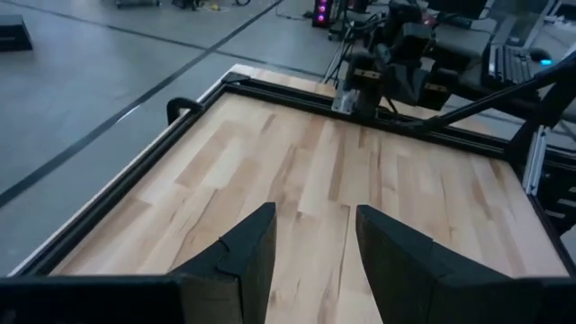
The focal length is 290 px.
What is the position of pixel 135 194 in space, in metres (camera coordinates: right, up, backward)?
(-0.259, -0.049, -0.484)

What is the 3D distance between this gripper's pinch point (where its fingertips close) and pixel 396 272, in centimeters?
4.0

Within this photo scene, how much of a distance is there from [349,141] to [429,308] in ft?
2.106

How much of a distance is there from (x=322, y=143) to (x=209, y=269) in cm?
61.7

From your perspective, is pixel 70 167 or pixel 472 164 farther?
pixel 70 167

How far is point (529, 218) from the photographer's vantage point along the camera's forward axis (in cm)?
56.1

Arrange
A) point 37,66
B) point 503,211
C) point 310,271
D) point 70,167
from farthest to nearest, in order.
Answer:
point 37,66, point 70,167, point 503,211, point 310,271

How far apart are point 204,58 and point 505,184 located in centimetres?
351.4

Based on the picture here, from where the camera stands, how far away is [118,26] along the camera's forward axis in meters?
3.908

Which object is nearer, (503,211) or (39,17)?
(503,211)

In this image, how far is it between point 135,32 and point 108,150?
2.552 m

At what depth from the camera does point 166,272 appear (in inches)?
15.40

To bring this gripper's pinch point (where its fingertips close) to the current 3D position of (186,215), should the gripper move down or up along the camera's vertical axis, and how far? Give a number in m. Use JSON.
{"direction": "down", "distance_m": 0.061}

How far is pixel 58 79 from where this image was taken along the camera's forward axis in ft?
8.862

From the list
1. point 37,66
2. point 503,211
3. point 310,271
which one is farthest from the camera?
point 37,66

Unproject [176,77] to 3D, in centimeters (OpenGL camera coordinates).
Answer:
(-118.5, 91.4, -302.9)

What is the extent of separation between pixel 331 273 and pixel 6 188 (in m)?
2.148

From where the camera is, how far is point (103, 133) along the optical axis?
7.188 feet

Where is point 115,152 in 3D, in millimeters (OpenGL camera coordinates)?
(-1237, 91, -2049)

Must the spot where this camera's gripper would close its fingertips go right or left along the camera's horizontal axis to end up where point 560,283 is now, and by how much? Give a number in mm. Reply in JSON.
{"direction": "right", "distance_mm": 23}

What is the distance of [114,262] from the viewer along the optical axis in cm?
39.1

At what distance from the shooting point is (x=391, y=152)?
26.64 inches

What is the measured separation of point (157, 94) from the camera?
2.714 m

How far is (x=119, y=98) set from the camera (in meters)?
2.592

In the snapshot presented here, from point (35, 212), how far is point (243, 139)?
1658 mm

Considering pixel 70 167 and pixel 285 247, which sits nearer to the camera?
pixel 285 247

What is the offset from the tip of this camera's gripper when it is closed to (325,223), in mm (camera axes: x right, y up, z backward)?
(49, -79, -380)
